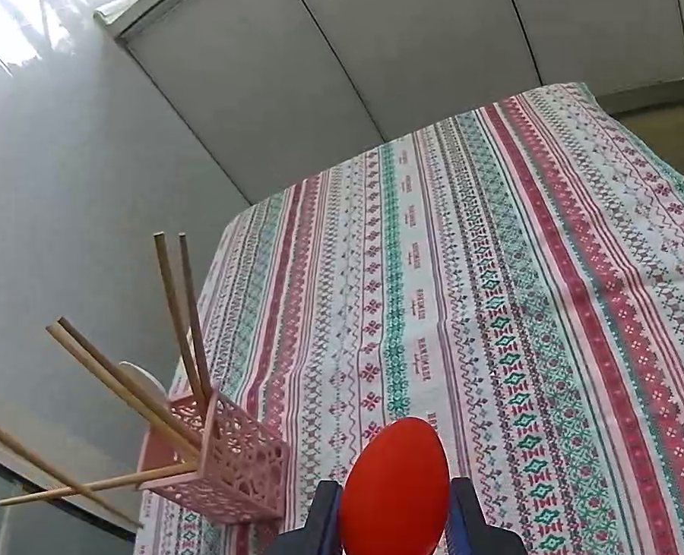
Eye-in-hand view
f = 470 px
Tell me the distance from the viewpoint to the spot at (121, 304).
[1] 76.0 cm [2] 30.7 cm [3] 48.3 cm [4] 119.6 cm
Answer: 1
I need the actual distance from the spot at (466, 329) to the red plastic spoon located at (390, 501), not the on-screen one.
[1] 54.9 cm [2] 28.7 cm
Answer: 2
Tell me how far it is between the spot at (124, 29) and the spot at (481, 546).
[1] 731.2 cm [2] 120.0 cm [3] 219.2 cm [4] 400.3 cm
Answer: 2
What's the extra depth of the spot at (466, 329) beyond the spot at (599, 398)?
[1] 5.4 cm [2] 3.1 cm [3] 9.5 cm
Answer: 3
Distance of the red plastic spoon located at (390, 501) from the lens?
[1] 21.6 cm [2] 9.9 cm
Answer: 2
